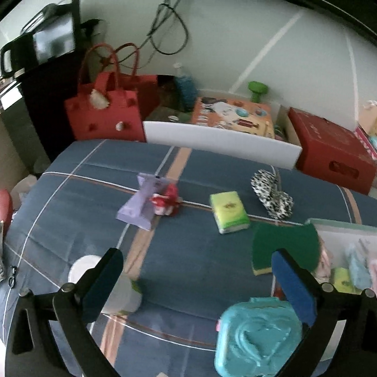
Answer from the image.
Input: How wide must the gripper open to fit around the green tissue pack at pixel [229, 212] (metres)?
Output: 0.051m
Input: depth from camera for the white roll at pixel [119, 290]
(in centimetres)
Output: 14.3cm
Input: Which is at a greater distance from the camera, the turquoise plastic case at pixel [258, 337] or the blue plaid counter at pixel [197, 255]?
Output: The blue plaid counter
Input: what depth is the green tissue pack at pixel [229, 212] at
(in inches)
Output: 10.6in
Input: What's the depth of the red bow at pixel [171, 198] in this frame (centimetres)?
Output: 27.5cm
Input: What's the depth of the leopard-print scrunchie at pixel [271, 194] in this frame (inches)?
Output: 11.2in
